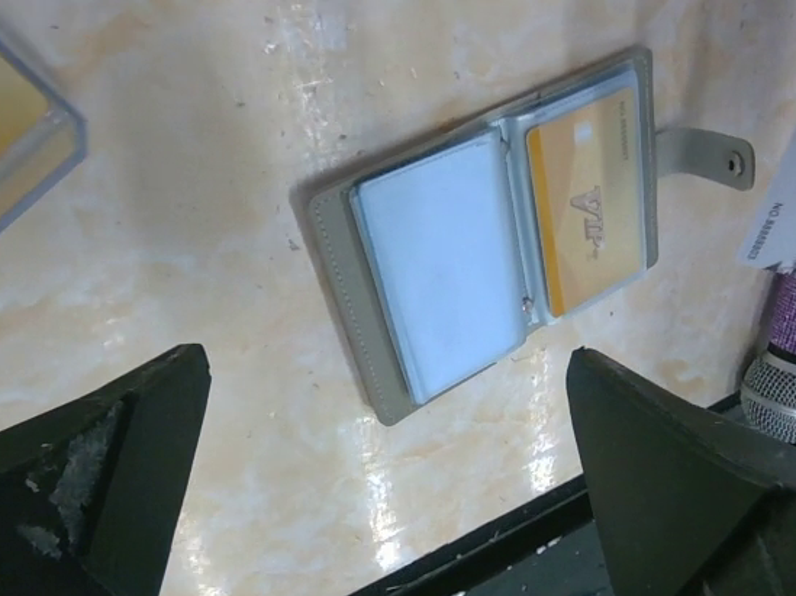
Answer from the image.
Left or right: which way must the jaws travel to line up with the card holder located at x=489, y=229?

Measured against the claw, the card holder located at x=489, y=229 lies right.

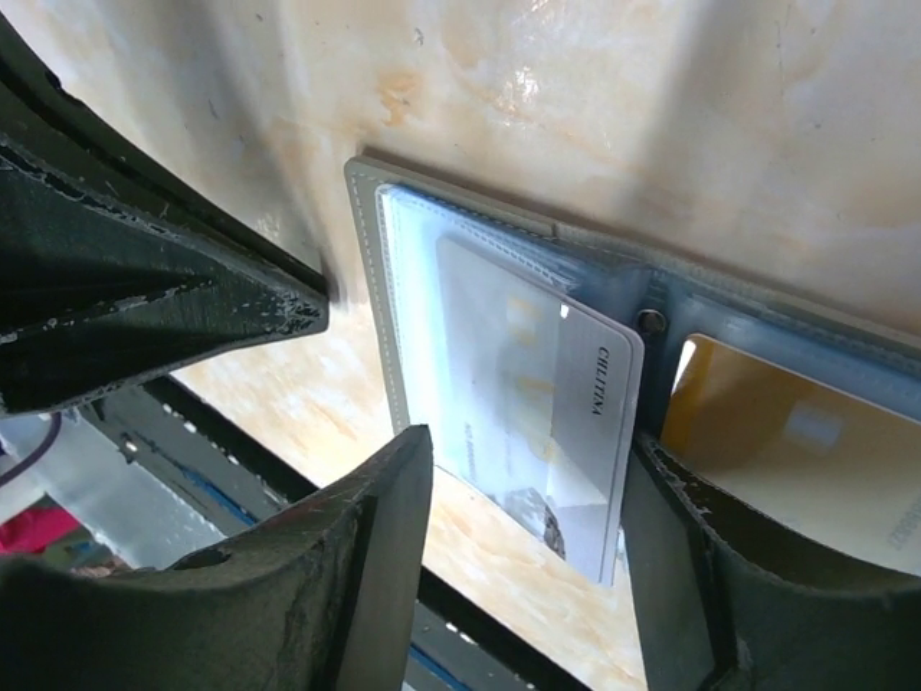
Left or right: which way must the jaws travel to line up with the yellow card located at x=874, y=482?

Measured against the claw, the yellow card located at x=874, y=482 lies right.

